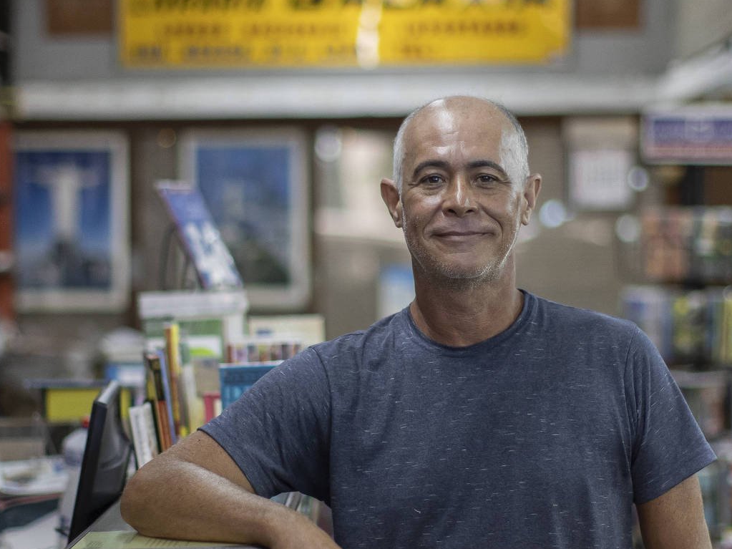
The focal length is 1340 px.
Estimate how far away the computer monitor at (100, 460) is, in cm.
243.9
